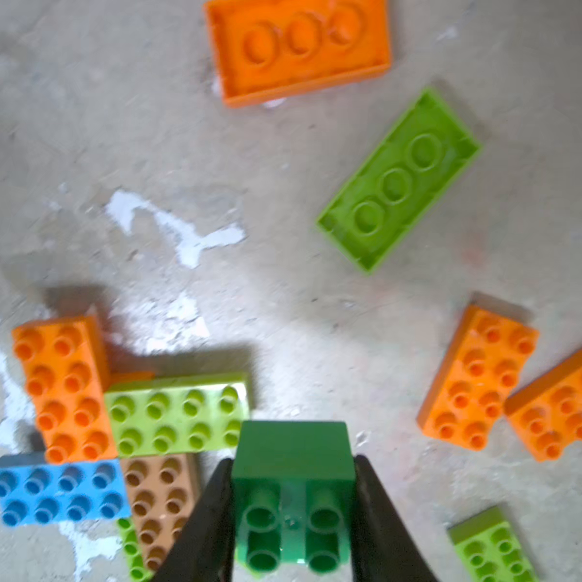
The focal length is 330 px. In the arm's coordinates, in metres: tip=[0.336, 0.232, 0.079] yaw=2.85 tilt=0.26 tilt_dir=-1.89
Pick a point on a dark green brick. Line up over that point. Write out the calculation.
Dark green brick: pixel (290, 484)
Where the gripper would land: (290, 476)
Offset right in the picture: about 0.000 m
Offset up in the picture: about 0.007 m (measured in the arm's xy plane; from this camera angle, the point appears below the landing spot)
Picture right, in the arm's axes = (cos(yaw), sin(yaw)) = (cos(2.85), sin(2.85)) = (-0.958, 0.287)
Picture up, in the arm's axes = (-sin(yaw), cos(yaw)) = (-0.287, -0.958)
Move = offset right * picture right + offset up * picture up = 0.000 * (-0.958, 0.287) + 0.007 * (-0.287, -0.958) = (-0.002, -0.007) m
Target = tip + move = (0.336, 0.232) + (-0.002, -0.007) = (0.334, 0.225) m
Length of the move = sqrt((-0.002)^2 + (-0.007)^2) = 0.007 m
Lined up before the move (within 0.02 m)? 0.007 < 0.02, so yes
